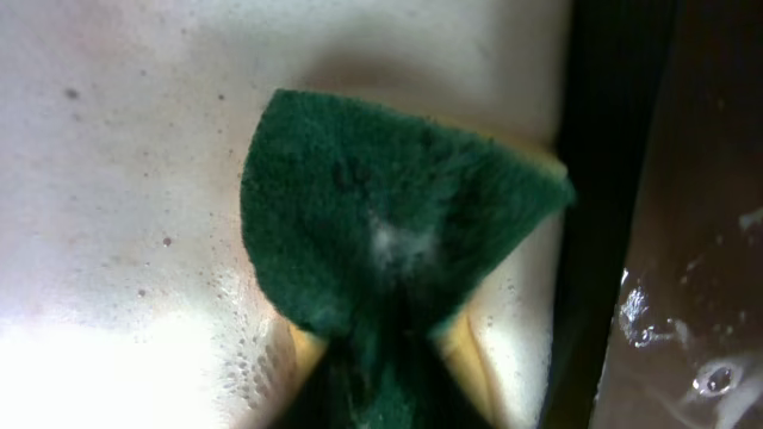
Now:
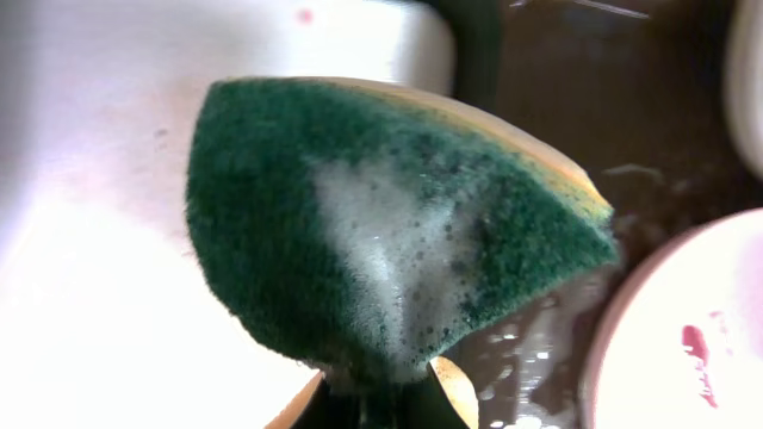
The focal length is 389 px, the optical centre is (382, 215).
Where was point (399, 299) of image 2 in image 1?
moved
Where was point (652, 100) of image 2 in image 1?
out of view
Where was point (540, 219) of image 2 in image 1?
moved
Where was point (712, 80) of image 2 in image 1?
out of view
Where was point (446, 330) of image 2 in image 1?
moved
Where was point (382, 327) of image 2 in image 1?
moved
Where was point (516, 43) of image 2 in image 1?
out of view
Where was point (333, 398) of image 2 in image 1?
on the gripper
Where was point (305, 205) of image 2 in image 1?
moved
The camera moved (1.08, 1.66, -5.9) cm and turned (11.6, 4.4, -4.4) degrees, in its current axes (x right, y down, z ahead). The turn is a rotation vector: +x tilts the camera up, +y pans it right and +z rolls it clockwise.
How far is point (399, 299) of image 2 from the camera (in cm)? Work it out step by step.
In image 1: it moved, so can't triangulate
Depth ≈ 7.0 cm
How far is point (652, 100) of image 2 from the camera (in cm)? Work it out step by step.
In image 1: out of view, so can't triangulate
Depth ≈ 20.3 cm
